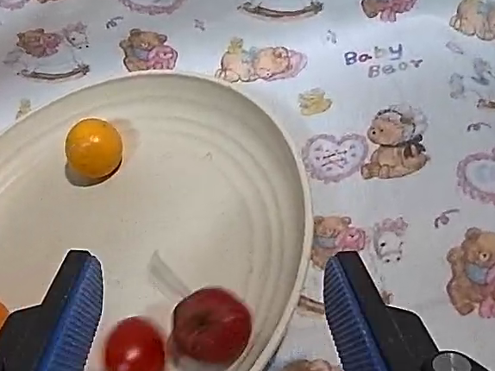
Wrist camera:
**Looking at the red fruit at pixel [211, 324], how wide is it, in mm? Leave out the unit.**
25

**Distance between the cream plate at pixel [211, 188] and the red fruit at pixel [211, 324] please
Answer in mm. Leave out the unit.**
75

